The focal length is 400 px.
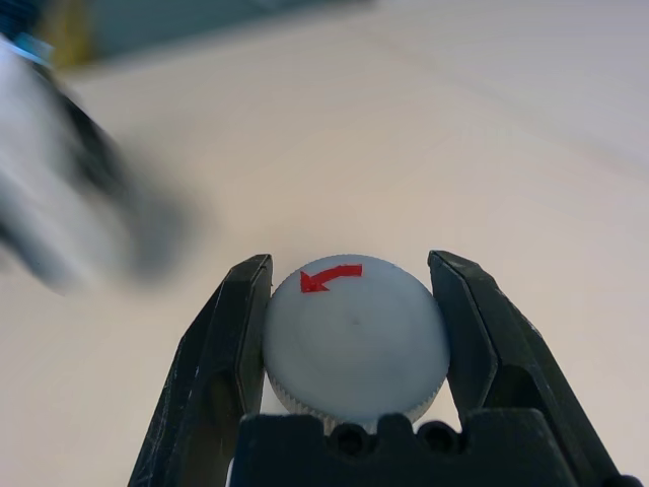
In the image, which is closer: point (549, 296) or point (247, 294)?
point (247, 294)

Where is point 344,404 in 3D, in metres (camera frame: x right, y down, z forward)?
(0.007, 0.039, 0.096)

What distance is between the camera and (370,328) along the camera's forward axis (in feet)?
0.343

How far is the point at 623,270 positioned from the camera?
0.337m

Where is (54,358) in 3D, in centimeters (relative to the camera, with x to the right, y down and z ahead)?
(-20.7, 9.3, 31.3)

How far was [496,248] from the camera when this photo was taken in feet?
1.197

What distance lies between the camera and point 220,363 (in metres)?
0.083

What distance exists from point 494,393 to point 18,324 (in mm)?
387

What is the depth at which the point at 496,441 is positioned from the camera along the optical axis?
0.060 meters

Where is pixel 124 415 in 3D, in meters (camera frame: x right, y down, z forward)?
(-0.136, 0.123, 0.279)

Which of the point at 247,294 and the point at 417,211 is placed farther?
the point at 417,211

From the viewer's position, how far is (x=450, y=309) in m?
0.111

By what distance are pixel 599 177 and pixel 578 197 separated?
0.047 m

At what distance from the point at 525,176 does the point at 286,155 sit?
0.274 m

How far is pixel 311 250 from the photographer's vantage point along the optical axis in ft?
1.238

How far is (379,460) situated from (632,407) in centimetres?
29.6

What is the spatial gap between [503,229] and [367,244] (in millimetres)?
131

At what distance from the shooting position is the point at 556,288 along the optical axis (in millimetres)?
329

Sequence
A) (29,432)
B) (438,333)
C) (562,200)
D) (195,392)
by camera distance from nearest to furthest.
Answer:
1. (195,392)
2. (438,333)
3. (29,432)
4. (562,200)

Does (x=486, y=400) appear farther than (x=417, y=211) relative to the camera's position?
No

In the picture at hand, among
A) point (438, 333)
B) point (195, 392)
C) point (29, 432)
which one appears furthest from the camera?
point (29, 432)

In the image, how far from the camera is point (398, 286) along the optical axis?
0.114 m

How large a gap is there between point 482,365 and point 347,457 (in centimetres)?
4.3
